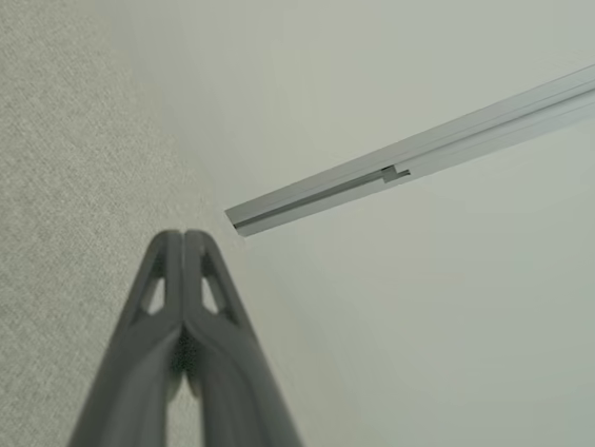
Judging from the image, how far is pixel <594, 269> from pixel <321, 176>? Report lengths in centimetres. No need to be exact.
42 centimetres.
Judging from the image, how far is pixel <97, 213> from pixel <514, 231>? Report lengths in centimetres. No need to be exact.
69 centimetres.
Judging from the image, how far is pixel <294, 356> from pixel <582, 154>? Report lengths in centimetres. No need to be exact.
52 centimetres.
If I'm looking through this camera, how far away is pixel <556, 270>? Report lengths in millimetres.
844 millimetres.
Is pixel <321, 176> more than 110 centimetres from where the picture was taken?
No.
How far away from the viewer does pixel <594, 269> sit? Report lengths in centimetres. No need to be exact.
84 centimetres.
